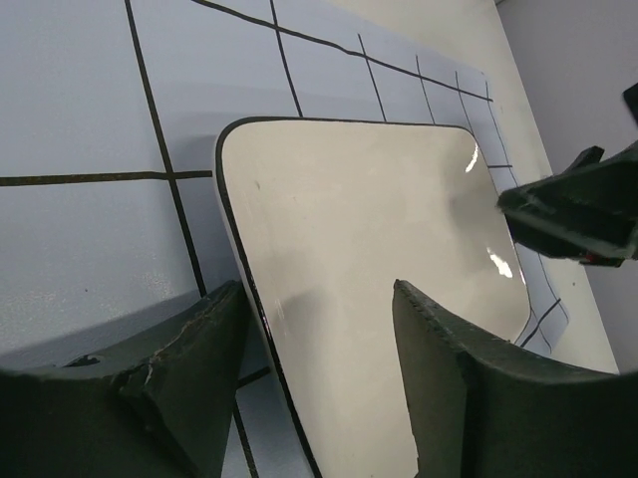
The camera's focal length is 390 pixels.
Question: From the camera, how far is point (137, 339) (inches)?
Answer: 3.5 in

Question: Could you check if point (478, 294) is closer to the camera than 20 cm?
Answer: No

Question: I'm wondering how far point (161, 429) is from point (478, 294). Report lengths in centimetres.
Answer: 25.4 cm

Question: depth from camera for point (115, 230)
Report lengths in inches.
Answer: 5.0 in

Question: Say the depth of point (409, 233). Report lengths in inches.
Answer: 9.4 in

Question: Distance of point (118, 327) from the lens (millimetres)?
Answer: 121 mm

